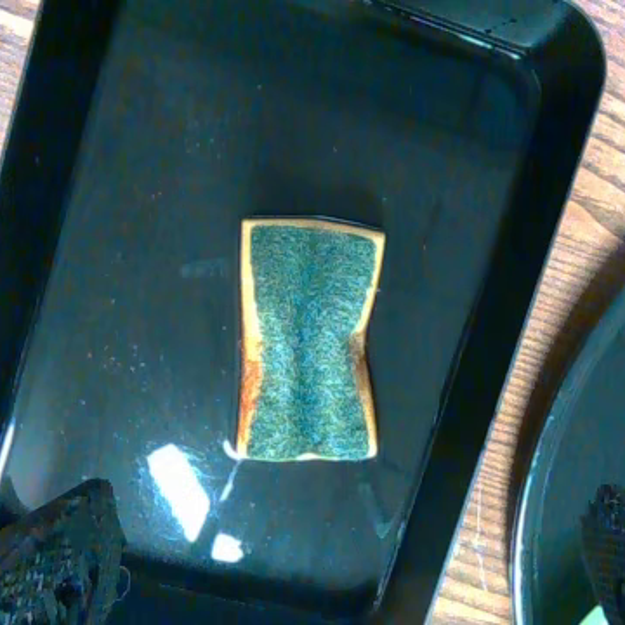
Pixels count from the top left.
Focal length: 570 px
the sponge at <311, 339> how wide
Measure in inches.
1.9 inches
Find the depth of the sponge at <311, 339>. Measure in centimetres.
21.9 centimetres
